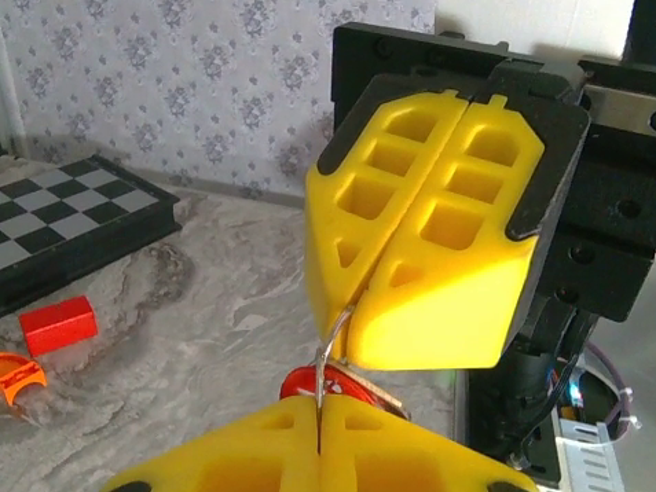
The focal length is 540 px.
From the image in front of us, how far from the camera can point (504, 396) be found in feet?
1.52

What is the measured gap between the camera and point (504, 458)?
1.393ft

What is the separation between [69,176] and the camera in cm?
67.2

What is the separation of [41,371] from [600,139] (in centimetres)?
45.2

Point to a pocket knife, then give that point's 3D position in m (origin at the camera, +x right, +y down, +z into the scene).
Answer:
(339,382), at (0.002, 0.026, 0.106)

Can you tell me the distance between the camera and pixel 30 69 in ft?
2.61

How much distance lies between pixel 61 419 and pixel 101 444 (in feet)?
0.14

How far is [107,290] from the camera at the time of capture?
0.56 metres

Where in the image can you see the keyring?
(333,338)

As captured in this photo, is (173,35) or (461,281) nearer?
(461,281)

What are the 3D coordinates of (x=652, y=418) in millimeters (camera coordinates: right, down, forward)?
(285, 151, 485)

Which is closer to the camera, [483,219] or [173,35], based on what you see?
[483,219]

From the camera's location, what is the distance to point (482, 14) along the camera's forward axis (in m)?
0.16

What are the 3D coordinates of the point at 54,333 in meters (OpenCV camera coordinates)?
(-0.246, 0.078, 0.477)

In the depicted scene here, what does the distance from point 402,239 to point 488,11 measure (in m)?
0.09

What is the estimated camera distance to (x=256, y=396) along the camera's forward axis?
1.529ft

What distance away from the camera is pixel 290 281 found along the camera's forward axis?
0.60 m

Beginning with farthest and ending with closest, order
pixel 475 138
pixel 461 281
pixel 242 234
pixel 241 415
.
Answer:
pixel 242 234 → pixel 241 415 → pixel 475 138 → pixel 461 281

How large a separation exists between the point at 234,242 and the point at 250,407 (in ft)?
0.81
